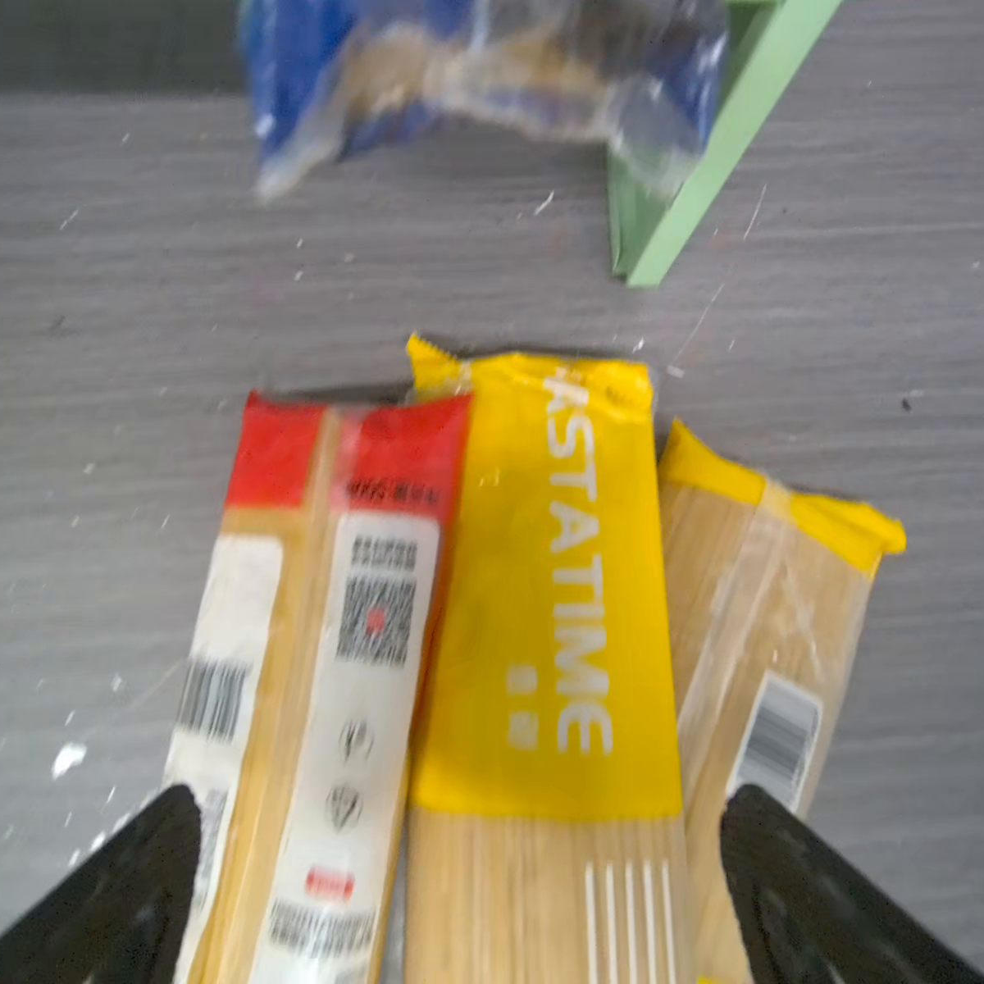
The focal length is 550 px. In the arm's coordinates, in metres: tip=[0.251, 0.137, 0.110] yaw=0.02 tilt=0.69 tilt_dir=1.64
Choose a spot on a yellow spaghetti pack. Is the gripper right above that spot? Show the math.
Yellow spaghetti pack: at (548, 855)
Where the gripper would land: (471, 736)
Gap right in the picture: about 0.020 m
Gap up in the picture: about -0.027 m
Picture right, in the arm's axes = (cos(yaw), sin(yaw)) = (cos(0.02), sin(0.02)) = (1.000, 0.020)
Picture up, in the arm's axes = (-sin(yaw), cos(yaw)) = (-0.020, 1.000)
Move = gap right * picture right + gap up * picture up = 0.020 * (1.000, 0.020) + (-0.027) * (-0.020, 1.000) = (0.021, -0.027) m
Goal = tip + move = (0.251, 0.137) + (0.021, -0.027) = (0.272, 0.110) m
Length of the move = sqrt(0.021^2 + (-0.027)^2) = 0.034 m
Lined up (within 0.02 m)? 0.034 >= 0.02, so no
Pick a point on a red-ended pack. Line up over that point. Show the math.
Red-ended pack: at (318, 603)
Where the gripper would land: (471, 736)
Gap right in the picture: about -0.046 m
Gap up in the picture: about 0.036 m
Picture right, in the arm's axes = (cos(yaw), sin(yaw)) = (cos(0.02), sin(0.02)) = (1.000, 0.020)
Picture up, in the arm's axes = (-sin(yaw), cos(yaw)) = (-0.020, 1.000)
Move = gap right * picture right + gap up * picture up = -0.046 * (1.000, 0.020) + 0.036 * (-0.020, 1.000) = (-0.047, 0.035) m
Goal = tip + move = (0.251, 0.137) + (-0.047, 0.035) = (0.204, 0.172) m
Length of the move = sqrt((-0.047)^2 + 0.035^2) = 0.059 m
Lined up before the move (within 0.02 m)? 0.059 >= 0.02, so no
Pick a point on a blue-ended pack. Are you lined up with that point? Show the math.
Blue-ended pack: at (362, 70)
Where the gripper would land: (471, 736)
Gap right in the picture: about -0.013 m
Gap up in the picture: about 0.102 m
Picture right, in the arm's axes = (cos(yaw), sin(yaw)) = (cos(0.02), sin(0.02)) = (1.000, 0.020)
Picture up, in the arm's axes = (-sin(yaw), cos(yaw)) = (-0.020, 1.000)
Move = gap right * picture right + gap up * picture up = -0.013 * (1.000, 0.020) + 0.102 * (-0.020, 1.000) = (-0.015, 0.102) m
Goal = tip + move = (0.251, 0.137) + (-0.015, 0.102) = (0.236, 0.239) m
Length of the move = sqrt((-0.015)^2 + 0.102^2) = 0.103 m
Lined up (within 0.02 m)? 0.103 >= 0.02, so no
